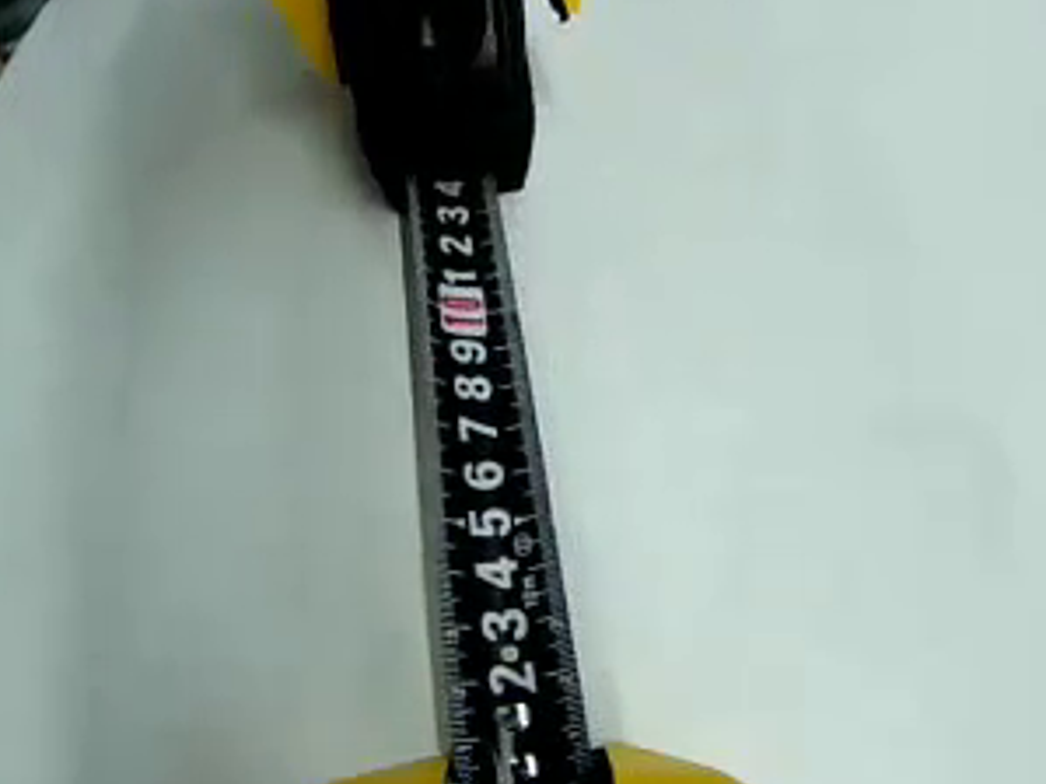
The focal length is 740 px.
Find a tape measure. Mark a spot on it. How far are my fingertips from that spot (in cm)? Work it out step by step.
Where the fingertips would meet: at (557, 748), depth ~ 12.5 cm
Tape measure: at (519, 750), depth ~ 11.1 cm
Forward = object depth - fingertip depth = 11.1 - 12.5 = -1.4 cm
Right of the fingertips ~ -0.7 cm
Down from the fingertips ~ -0.6 cm
Total distance = sqrt(forward**2 + right**2 + down**2) = sqrt((-1.4)**2 + (-0.7)**2 + (-0.6)**2) = 1.7 cm
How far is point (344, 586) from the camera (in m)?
0.143
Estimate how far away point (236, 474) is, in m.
0.156
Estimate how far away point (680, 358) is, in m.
0.164
